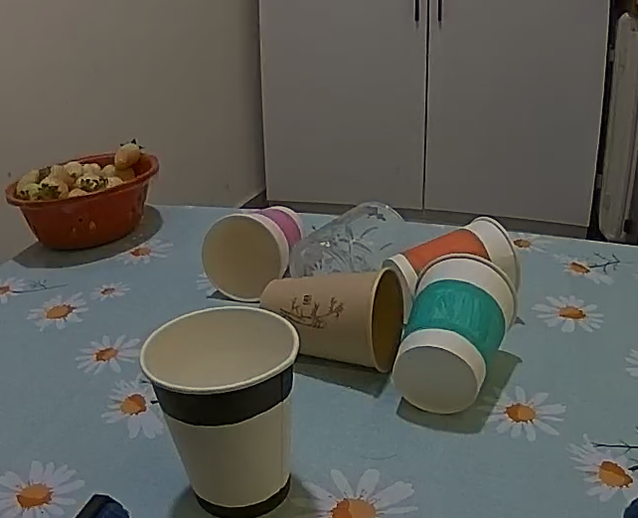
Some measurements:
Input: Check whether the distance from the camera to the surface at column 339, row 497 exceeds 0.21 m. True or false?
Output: True.
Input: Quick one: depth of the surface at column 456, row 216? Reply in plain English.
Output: The surface at column 456, row 216 sits 1.83 m from the camera.
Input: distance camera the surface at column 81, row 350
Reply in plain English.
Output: The photo places the surface at column 81, row 350 at a depth of 0.46 m.
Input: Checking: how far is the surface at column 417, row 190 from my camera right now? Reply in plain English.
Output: The surface at column 417, row 190 appears at a camera distance of 1.83 m.
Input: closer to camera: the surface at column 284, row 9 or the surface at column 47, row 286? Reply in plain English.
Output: For the surface at column 284, row 9 versus the surface at column 47, row 286, closer to the camera is the surface at column 47, row 286.
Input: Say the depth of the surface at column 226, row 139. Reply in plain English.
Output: From where the picture was taken, the surface at column 226, row 139 is about 1.76 m away.
